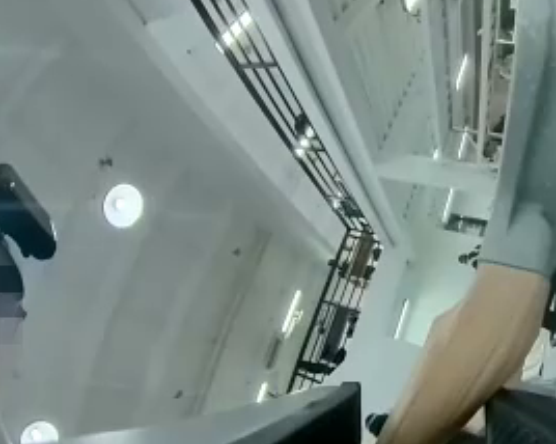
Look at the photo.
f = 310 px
Euclidean the spot at pixel x=353, y=167–the spot at pixel x=388, y=23 (centimetres) ... 189
farthest of the spot at pixel x=256, y=44 and the spot at pixel x=204, y=233 ... spot at pixel x=204, y=233
depth to the spot at pixel x=179, y=7 (centimetres) ... 292
sensor-to-spot at pixel x=353, y=167 distance (centimetres) ... 361
measured depth of the spot at pixel x=223, y=115 (centimetres) ... 483
